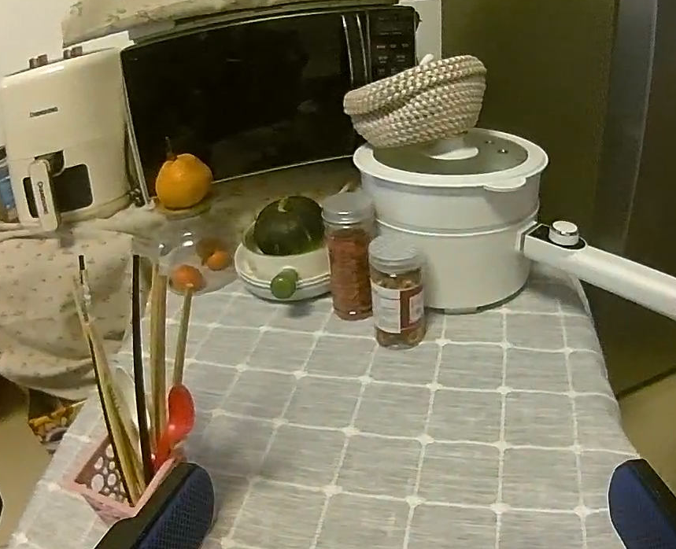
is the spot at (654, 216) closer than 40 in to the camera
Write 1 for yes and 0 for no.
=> 1
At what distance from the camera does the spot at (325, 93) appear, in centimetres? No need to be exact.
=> 70 cm
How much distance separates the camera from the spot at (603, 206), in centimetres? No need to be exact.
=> 61 cm
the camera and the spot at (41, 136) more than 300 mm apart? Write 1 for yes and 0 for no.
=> 1
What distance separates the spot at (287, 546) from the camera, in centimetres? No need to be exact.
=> 34 cm
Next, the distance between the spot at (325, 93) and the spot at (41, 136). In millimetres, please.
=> 468 mm
